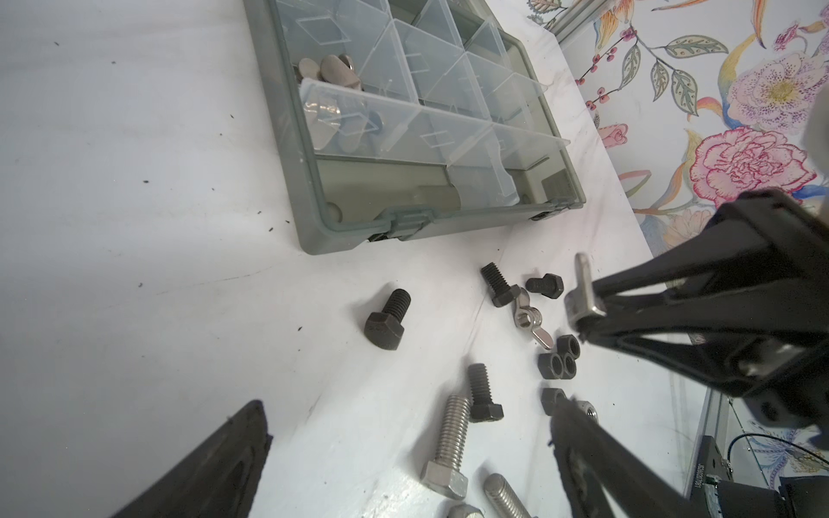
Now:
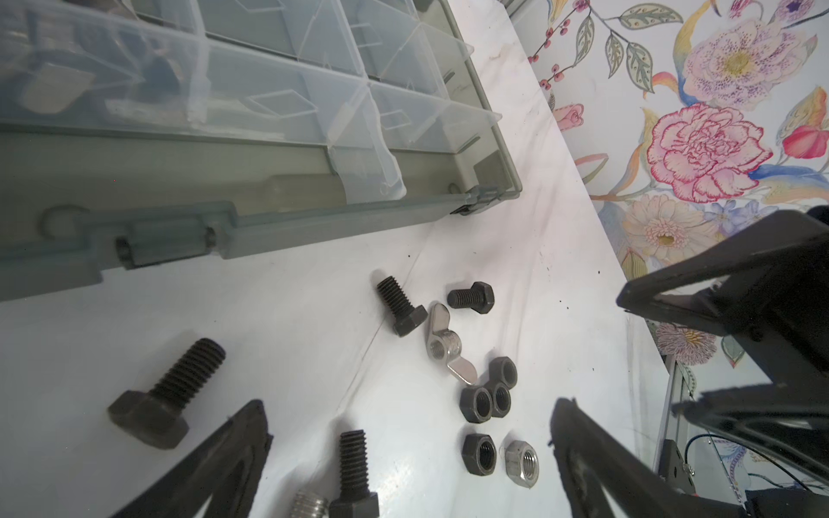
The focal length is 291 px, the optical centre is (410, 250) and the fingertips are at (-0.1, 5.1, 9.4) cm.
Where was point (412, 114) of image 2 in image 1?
[508, 142]
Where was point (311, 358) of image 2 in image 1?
[446, 313]
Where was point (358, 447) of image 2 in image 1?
[482, 373]
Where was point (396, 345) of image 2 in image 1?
[494, 313]
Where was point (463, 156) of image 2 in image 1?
[532, 172]
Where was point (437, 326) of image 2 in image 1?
[522, 303]
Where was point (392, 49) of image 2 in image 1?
[487, 91]
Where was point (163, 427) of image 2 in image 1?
[399, 334]
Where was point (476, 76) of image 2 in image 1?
[547, 109]
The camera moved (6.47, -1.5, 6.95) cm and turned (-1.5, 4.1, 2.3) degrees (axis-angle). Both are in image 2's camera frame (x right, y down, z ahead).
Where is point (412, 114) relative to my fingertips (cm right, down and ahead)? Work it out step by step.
Same point in image 1: (508, 142)
Lens distortion: small
With the camera's turn undone = (508, 142) rotated by (1.5, -4.1, -2.3) degrees = (482, 132)
Shift in x = 482 - 412 = 70 px
Pixels from centre = 482 - 410 = 72 px
Depth = (focal length * move right - pixels from centre * move ahead) / shift = (291 * 6.47 - 72 * 6.95) / 70 = (1882.77 - 500.4) / 70 = 1382.37 / 70 = 19.7 cm
Right of the camera ≈ 0.1 cm
Down from the camera ≈ -8.6 cm
Offset = (right, down, depth) - fingertips = (0.1, -8.6, 19.7) - (-0.1, 5.1, 9.4) = (0.2, -13.7, 10.3) cm
Would closing now pinch that exact spot? no
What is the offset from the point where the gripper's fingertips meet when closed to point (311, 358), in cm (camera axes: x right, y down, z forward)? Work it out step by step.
Same point in image 1: (446, 313)
Lens distortion: small
With the camera's turn undone = (446, 313) rotated by (1.5, -4.1, -2.3) degrees = (427, 304)
Shift in x = 427 - 311 = 116 px
Pixels from centre = 427 - 410 = 17 px
Depth = (focal length * move right - pixels from centre * move ahead) / shift = (291 * 6.47 - 17 * 6.95) / 116 = (1882.77 - 118.15) / 116 = 1764.62 / 116 = 15.2 cm
Right of the camera ≈ -5.2 cm
Down from the camera ≈ 5.3 cm
Offset = (right, down, depth) - fingertips = (-5.2, 5.3, 15.2) - (-0.1, 5.1, 9.4) = (-5.1, 0.2, 5.8) cm
Would closing now pinch that exact spot? no
